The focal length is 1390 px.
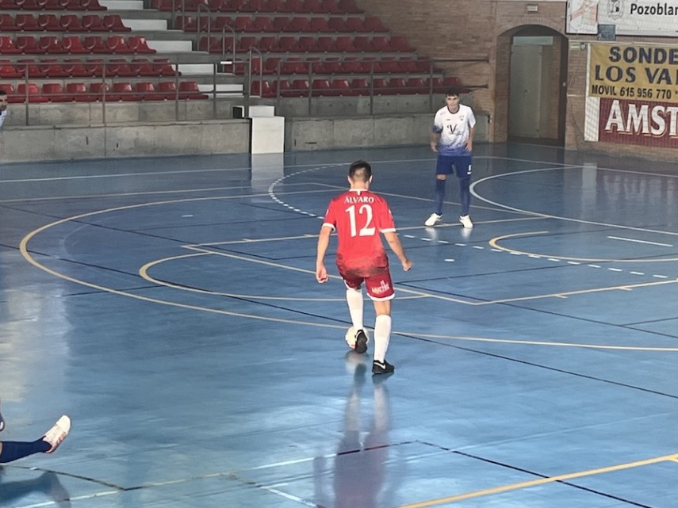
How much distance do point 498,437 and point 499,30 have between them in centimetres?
2824

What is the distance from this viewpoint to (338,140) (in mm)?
35140

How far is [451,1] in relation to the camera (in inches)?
1513

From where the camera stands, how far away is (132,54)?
112 ft

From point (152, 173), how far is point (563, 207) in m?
8.80

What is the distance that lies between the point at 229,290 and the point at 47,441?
6.71 meters

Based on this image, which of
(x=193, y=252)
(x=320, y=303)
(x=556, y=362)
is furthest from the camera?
(x=193, y=252)

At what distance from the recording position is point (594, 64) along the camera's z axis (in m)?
35.7

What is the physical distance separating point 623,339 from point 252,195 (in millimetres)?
12302

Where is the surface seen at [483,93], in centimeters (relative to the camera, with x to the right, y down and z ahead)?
(393, -437, 3810)

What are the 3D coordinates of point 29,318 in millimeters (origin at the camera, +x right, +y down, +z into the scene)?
(-3203, 665, 14334)

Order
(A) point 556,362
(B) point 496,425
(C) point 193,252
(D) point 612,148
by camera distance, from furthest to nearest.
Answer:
1. (D) point 612,148
2. (C) point 193,252
3. (A) point 556,362
4. (B) point 496,425

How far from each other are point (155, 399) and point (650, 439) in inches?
153

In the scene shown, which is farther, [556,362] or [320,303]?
[320,303]

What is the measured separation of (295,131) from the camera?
1349 inches

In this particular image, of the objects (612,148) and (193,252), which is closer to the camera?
(193,252)

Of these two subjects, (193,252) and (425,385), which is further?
(193,252)

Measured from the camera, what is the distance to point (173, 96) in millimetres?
33335

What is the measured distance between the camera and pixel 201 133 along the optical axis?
3258cm

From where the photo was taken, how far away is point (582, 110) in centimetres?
3611

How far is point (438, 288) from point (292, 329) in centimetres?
287

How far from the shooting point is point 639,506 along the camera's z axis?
28.7 ft

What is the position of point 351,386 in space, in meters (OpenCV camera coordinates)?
(0.11, 1.13, 11.85)
